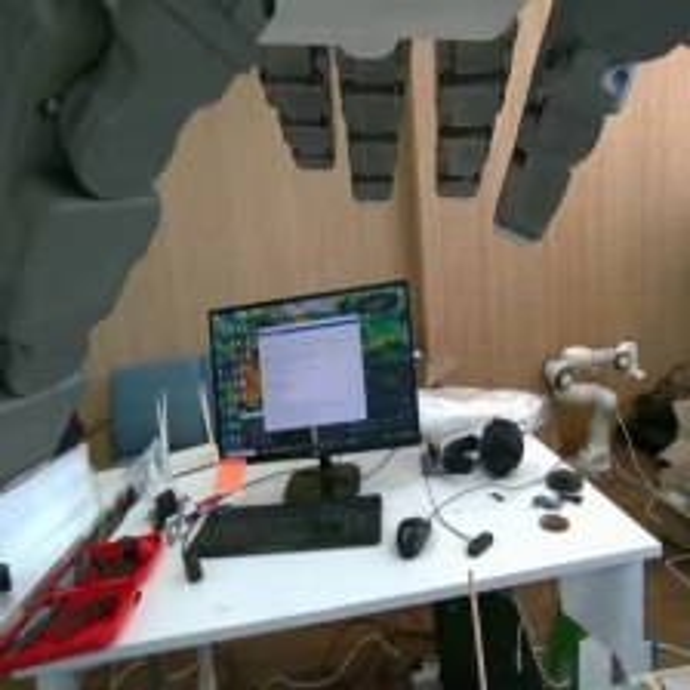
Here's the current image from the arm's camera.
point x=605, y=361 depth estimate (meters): 2.6
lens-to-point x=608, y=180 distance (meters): 2.7
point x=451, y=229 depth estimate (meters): 2.6
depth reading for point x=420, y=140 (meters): 2.5
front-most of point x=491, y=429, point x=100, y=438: point x=491, y=429
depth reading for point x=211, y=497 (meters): 1.2
